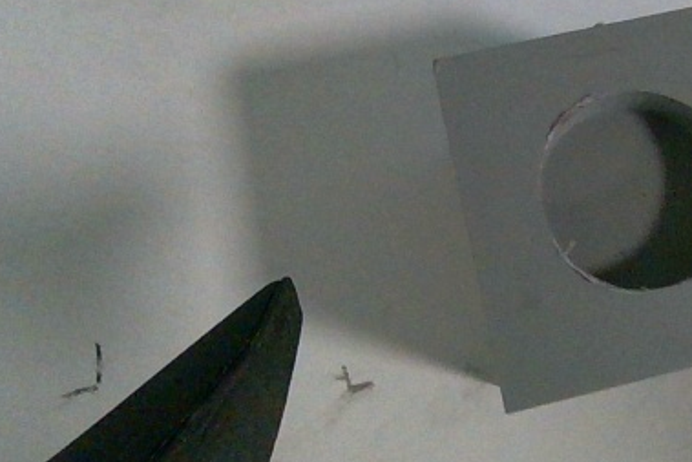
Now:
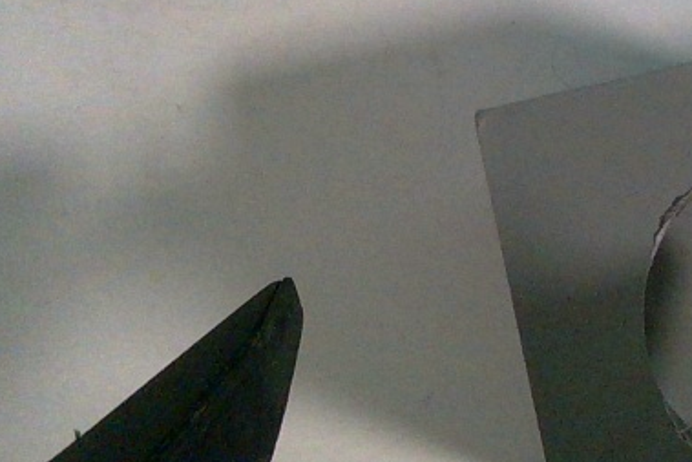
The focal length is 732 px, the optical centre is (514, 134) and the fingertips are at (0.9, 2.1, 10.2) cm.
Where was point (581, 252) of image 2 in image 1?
[500, 147]
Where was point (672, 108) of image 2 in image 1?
[558, 58]
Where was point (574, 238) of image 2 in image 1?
[495, 138]
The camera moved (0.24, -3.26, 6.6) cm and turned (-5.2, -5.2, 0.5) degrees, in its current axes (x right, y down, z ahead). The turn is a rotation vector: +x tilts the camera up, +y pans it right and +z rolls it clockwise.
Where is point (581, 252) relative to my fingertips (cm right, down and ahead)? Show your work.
Match in image 1: (500, 147)
Lens distortion: small
Corrected for the turn = (500, 147) rotated by (5.2, 5.2, -0.5) degrees = (566, 80)
Disparity in y = 80 − 252 = -172 px
Pixels from centre = 80 − 134 = -54 px
Depth = (focal length × move down − pixels from centre × move ahead) / disparity = (732 × (-3.26) − (-54) × 6.6) / (-172) = (-2386.32 − (-356.4)) / (-172) = -2029.92 / (-172) = 11.8 cm
Right of the camera = (x − centre x) × depth / focal length = (581 − 514) × 11.8 / 732 = 1.1 cm
Down from the camera = (y − centre y) × depth / focal length = (252 − 134) × 11.8 / 732 = 1.9 cm
From the fingertips = (right, down, depth) − fingertips = (1.1, 1.9, 11.8) − (0.9, 2.1, 10.2) = (0.2, -0.2, 1.6) cm
Between the fingers? no
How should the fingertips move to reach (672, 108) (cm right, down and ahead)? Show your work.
Match in image 1: (558, 58)
Lens distortion: small
Corrected for the turn = (558, 58) rotated by (5.2, 5.2, -0.5) degrees = (625, -12)
Disparity in y = -12 − 108 = -120 px
Pixels from centre = -12 − 134 = -146 px
Depth = (focal length × move down − pixels from centre × move ahead) / disparity = (732 × (-3.26) − (-146) × 6.6) / (-120) = (-2386.32 − (-963.6)) / (-120) = -1422.72 / (-120) = 11.9 cm
Right of the camera = (x − centre x) × depth / focal length = (672 − 514) × 11.9 / 732 = 2.6 cm
Down from the camera = (y − centre y) × depth / focal length = (108 − 134) × 11.9 / 732 = -0.4 cm
From the fingertips = (right, down, depth) − fingertips = (2.6, -0.4, 11.9) − (0.9, 2.1, 10.2) = (1.7, -2.5, 1.7) cm
Between the fingers? no
